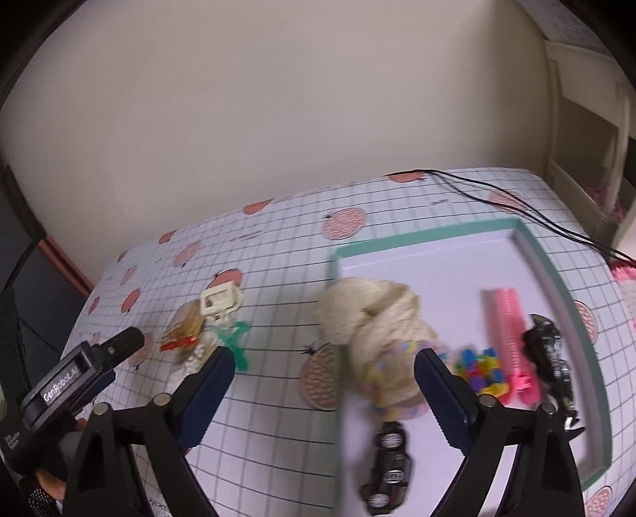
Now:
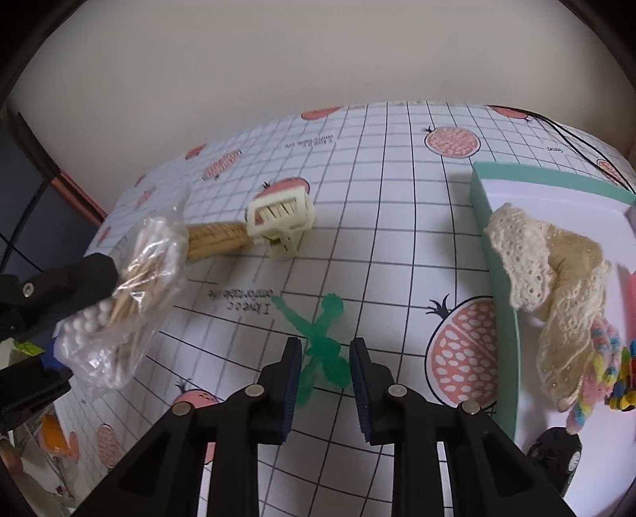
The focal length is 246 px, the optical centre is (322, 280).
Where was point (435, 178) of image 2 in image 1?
[321, 260]
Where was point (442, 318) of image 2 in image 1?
[310, 356]
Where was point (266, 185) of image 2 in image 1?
[216, 275]
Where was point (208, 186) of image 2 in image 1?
[178, 272]
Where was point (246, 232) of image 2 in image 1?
[200, 312]
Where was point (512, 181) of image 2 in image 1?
[373, 252]
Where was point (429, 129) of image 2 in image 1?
[329, 215]
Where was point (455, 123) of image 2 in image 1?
[352, 203]
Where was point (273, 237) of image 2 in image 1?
[216, 315]
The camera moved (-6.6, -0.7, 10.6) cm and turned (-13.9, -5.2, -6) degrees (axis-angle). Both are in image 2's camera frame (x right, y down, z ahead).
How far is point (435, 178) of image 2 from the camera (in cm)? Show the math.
In image 1: (321, 260)
Lens distortion: too large to triangulate
Depth by eye ~ 18.4 cm
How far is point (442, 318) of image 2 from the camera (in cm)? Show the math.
In image 1: (310, 356)
Lens distortion: too large to triangulate
Depth by eye ~ 13.0 cm
